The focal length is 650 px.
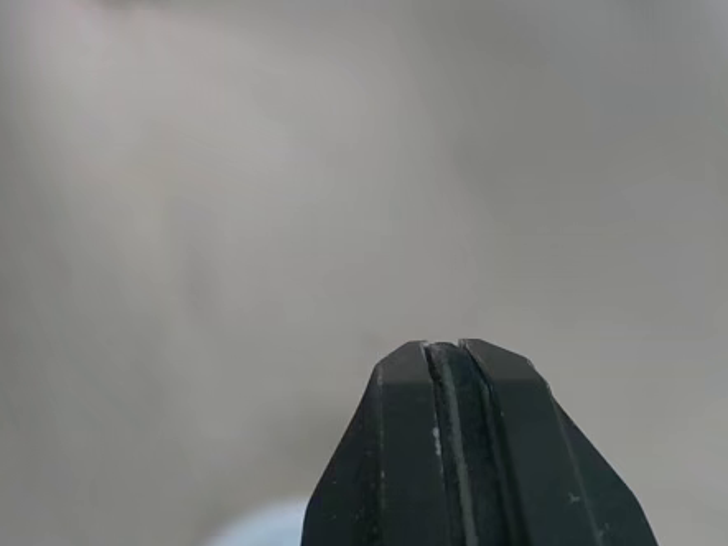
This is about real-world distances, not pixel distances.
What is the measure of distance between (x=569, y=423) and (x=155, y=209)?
0.418ft

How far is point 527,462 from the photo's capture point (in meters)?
0.06

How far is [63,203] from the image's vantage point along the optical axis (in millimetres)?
170

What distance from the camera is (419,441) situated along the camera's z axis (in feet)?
0.22

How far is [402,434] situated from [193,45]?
14.5 cm

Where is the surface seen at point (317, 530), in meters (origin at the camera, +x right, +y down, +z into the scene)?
(-0.005, 0.026, 0.063)

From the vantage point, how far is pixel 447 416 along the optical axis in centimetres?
7.0

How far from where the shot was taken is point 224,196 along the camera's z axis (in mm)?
167

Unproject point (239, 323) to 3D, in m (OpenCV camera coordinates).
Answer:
(-0.030, 0.012, 0.158)

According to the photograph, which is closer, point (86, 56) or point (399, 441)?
point (399, 441)

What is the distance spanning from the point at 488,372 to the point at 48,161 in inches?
5.67

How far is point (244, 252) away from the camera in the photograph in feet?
0.54

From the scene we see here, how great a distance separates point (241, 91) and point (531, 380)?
0.13 metres

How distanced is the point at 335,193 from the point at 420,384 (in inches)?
3.81

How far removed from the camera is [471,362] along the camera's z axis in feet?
0.26

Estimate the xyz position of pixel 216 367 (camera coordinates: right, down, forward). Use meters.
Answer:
(-0.035, 0.023, 0.156)

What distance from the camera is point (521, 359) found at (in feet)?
0.26

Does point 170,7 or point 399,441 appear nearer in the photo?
point 399,441

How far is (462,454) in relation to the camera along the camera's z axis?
0.07 meters

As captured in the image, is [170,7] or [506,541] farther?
[170,7]
